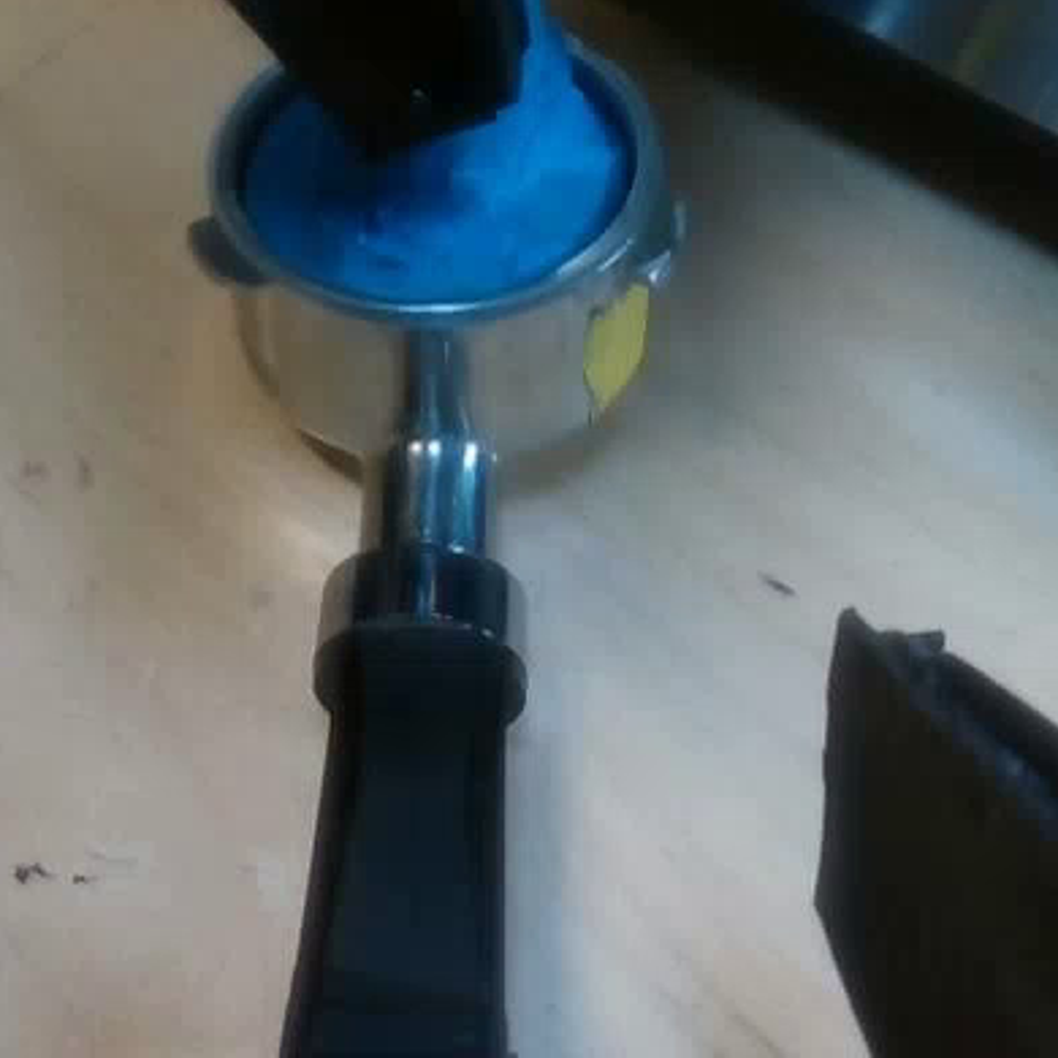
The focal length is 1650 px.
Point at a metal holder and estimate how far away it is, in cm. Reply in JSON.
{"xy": [429, 392], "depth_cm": 21.3}
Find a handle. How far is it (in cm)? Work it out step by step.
Position in the image: (400, 975)
Edges: (317, 837), (504, 846)
Apparent span = √((504 − 317)² + (846 − 837)²) = 187 px
Actual span ≈ 2.1 cm
Depth = focal length × actual span / apparent span = 1650 × 2.1 / 187 = 18.5 cm
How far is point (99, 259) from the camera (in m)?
0.259
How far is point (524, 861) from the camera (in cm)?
20.8
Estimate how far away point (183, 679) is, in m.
0.220
